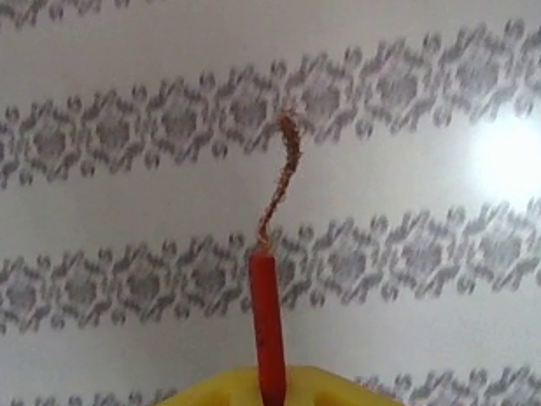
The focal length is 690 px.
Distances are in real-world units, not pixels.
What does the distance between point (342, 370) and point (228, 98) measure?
0.799ft

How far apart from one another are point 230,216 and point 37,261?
0.605 ft

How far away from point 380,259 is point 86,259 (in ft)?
0.834

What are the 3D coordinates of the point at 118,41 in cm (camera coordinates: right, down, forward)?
(-12.5, -13.3, 55.7)

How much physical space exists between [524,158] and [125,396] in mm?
399

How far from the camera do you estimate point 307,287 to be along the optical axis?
22.64 inches

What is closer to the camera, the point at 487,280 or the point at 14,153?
the point at 487,280

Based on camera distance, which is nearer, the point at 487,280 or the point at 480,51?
the point at 480,51

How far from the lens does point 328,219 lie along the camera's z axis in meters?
0.558

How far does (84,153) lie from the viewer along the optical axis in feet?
1.920

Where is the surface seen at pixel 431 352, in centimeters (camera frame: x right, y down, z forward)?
(12.9, 12.0, 56.7)

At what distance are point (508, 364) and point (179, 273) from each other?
277 mm

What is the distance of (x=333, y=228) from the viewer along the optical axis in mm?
559

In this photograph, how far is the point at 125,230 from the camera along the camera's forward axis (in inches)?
23.41

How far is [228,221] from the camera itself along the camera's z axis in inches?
22.64

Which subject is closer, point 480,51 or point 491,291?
point 480,51

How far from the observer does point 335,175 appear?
1.799 ft

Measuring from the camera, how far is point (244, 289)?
0.586 metres

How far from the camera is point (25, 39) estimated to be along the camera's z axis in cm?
57.1

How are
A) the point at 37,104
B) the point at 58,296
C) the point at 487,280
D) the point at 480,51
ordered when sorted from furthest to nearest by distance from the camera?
the point at 58,296 → the point at 37,104 → the point at 487,280 → the point at 480,51

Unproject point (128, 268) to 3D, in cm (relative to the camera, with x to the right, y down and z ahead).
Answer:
(-12.3, 5.6, 60.2)

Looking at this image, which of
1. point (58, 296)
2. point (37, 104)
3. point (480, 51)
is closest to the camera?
point (480, 51)
